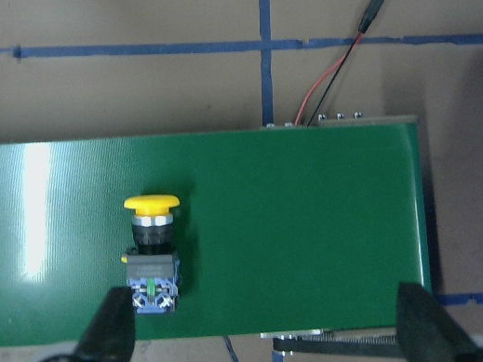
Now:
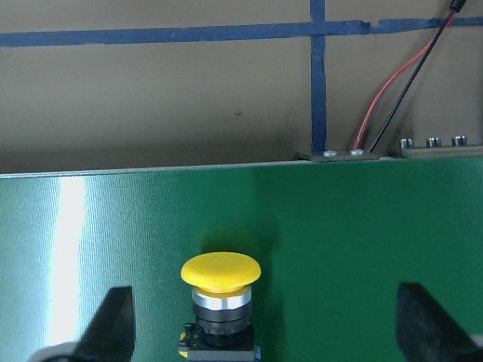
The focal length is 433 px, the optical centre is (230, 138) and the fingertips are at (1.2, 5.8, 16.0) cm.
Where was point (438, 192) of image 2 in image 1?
[337, 150]
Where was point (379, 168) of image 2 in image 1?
[289, 134]
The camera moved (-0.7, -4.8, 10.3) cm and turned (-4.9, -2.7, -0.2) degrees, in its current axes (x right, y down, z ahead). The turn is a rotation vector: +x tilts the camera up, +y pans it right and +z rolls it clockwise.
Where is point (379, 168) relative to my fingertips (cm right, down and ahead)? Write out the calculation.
In image 1: (289, 134)
Lens distortion: small
With the camera's turn undone = (289, 134) rotated by (4.9, 2.7, 0.2) degrees = (310, 97)
Disparity in y = 97 − 168 = -71 px
Pixels from centre = 97 − 138 = -41 px
Depth = (focal length × move down − pixels from centre × move ahead) / disparity = (433 × (-4.8) − (-41) × 10.3) / (-71) = (-2078.4 − (-422.3)) / (-71) = -1656.1 / (-71) = 23.3 cm
Right of the camera = (x − centre x) × depth / focal length = (379 − 230) × 23.3 / 433 = 8.0 cm
Down from the camera = (y − centre y) × depth / focal length = (168 − 138) × 23.3 / 433 = 1.6 cm
Offset = (right, down, depth) − fingertips = (8.0, 1.6, 23.3) − (1.2, 5.8, 16.0) = (6.8, -4.2, 7.3) cm
If I closed now, would that point be between the fingertips? no
